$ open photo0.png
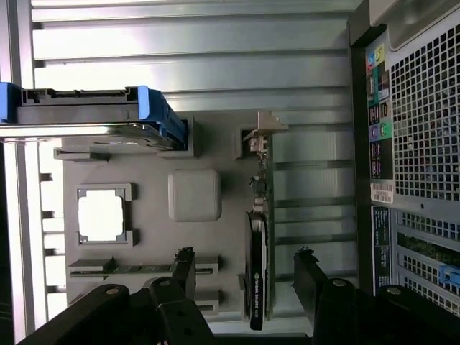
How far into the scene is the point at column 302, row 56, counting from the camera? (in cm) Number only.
30
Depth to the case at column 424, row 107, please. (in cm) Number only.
21
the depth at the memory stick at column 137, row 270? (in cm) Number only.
28
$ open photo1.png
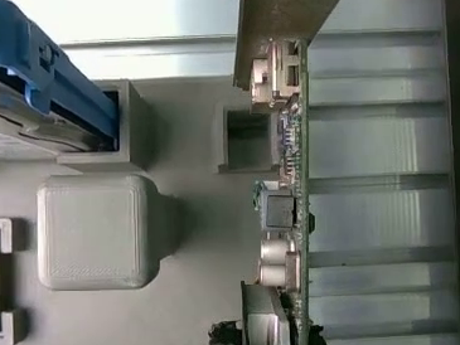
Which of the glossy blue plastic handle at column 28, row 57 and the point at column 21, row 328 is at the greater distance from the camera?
point at column 21, row 328
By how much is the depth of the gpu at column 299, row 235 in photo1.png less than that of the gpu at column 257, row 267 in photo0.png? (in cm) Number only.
9
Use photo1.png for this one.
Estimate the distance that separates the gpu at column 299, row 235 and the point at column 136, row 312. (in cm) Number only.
16
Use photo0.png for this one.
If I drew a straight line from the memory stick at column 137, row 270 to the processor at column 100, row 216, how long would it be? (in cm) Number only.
6
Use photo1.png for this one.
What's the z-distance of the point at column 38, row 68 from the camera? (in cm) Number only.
14
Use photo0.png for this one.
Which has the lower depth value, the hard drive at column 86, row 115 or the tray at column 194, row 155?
hard drive
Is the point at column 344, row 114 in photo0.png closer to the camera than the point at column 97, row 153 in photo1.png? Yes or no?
no
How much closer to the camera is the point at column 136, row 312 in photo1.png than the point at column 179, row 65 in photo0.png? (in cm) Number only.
4
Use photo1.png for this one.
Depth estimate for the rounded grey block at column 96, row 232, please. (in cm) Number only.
12
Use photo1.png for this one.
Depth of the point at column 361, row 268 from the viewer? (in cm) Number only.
26
